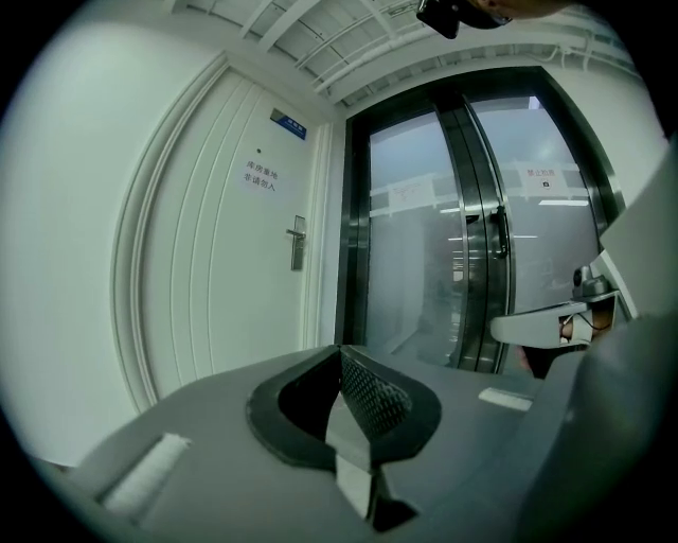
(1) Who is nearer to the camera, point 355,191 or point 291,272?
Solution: point 291,272
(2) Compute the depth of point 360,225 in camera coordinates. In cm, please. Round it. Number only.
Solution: 122
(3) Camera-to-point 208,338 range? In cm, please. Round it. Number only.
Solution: 55
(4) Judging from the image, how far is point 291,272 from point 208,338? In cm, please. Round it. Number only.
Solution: 54
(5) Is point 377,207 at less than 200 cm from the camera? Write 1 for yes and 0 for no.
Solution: 1
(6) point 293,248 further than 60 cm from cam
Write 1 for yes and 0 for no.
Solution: 1
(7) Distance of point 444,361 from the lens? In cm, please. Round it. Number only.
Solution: 77
